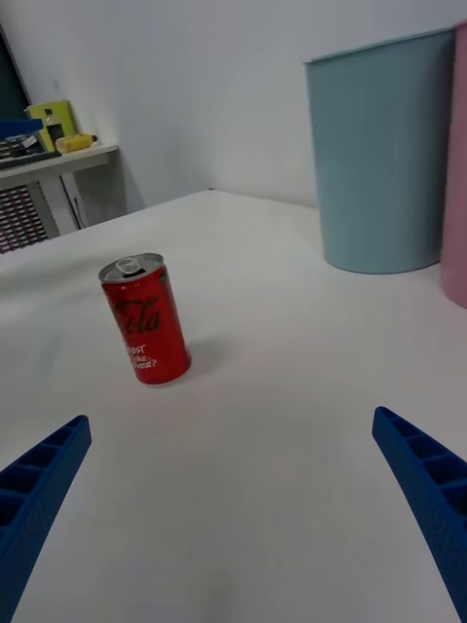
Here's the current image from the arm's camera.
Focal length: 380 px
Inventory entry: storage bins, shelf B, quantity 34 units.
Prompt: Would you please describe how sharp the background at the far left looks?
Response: The background at the far left looks somewhat soft and blurry.

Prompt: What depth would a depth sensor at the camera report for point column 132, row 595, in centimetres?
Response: 18.9

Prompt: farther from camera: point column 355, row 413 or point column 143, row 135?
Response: point column 143, row 135

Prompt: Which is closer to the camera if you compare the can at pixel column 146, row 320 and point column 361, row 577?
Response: point column 361, row 577

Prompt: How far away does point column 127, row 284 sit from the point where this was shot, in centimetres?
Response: 27.8

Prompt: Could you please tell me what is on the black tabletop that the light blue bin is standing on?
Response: The tabletop is white, not black.

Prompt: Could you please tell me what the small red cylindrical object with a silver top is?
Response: It is a Coca-Cola can.

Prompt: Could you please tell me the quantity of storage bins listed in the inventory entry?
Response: 34 units

